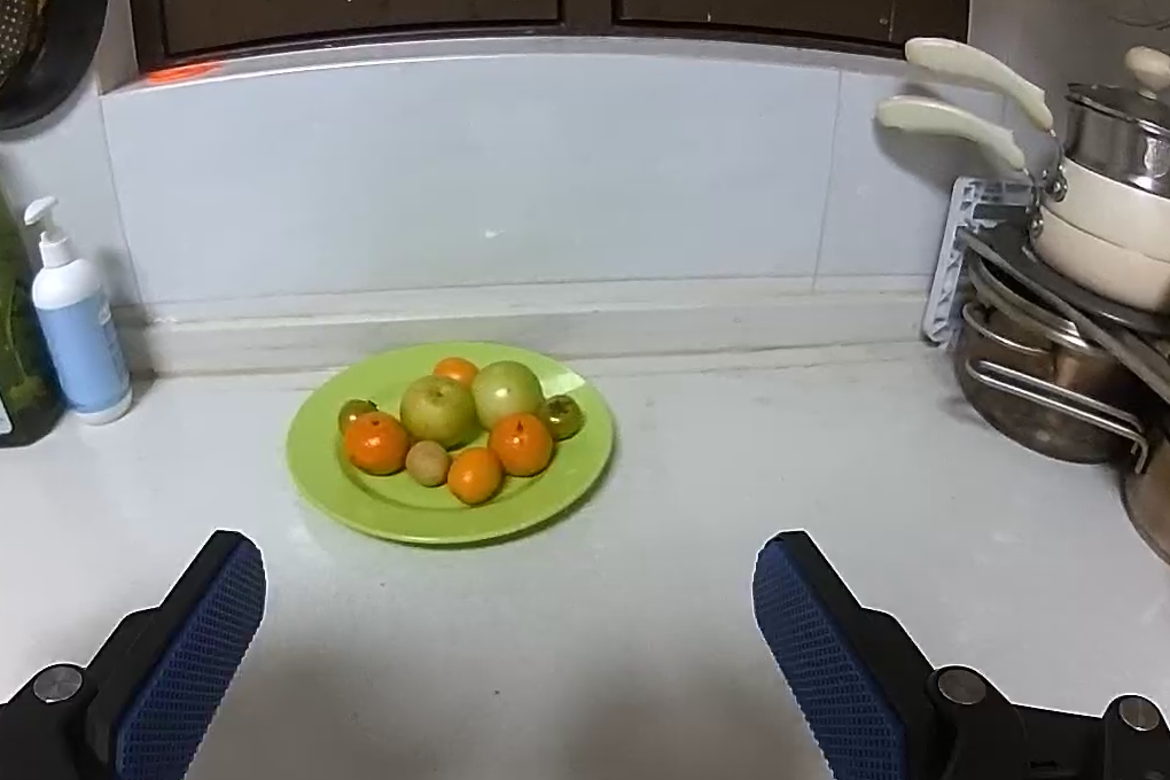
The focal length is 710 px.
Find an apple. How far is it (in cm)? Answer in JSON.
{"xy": [438, 411], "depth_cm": 44.9}
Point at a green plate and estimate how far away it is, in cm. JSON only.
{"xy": [394, 509], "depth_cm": 41.1}
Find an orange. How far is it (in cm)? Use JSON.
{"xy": [521, 442], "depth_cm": 43.2}
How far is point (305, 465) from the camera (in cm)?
43.9
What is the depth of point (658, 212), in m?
0.542
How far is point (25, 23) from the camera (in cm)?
38.9
